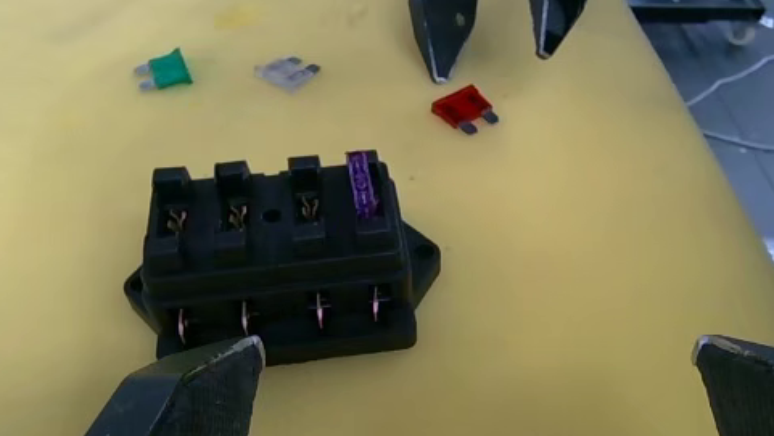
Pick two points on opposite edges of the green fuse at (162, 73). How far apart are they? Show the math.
Real span: about 1.8 cm
Endpoints: (139, 83), (185, 64)
Span in the image = sqrt((185 - 139)^2 + (83 - 64)^2) = 50 px
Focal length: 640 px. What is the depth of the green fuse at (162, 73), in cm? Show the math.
Depth = focal length * real span / span in the image = 640 * 1.8 / 50 = 23.0 cm
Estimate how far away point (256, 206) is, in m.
0.152
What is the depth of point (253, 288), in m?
0.145
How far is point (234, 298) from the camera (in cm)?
14.5
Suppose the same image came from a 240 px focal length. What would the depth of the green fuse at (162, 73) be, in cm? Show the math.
Depth = focal length * real span / span in the image = 240 * 1.8 / 50 = 8.6 cm
